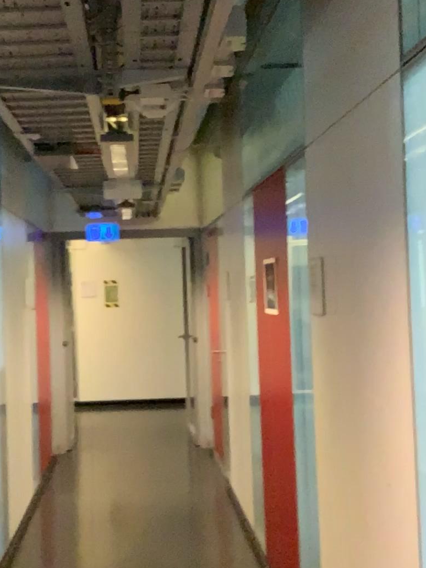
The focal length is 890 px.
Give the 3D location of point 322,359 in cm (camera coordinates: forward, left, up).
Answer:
(327, -40, -28)

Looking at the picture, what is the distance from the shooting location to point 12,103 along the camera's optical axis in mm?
3353

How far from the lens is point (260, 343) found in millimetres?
4681

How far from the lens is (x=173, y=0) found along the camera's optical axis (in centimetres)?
221

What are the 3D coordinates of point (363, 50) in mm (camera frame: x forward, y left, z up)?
(2540, -426, 665)

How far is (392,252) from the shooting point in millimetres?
2358

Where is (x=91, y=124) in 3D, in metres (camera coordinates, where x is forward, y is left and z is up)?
(3.74, 0.52, 0.68)

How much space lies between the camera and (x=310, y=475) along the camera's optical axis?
359 centimetres

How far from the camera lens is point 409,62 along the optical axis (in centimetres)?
221

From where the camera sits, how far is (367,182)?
102 inches

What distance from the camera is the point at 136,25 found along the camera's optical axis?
95.1 inches

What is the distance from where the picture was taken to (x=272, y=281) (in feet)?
14.2
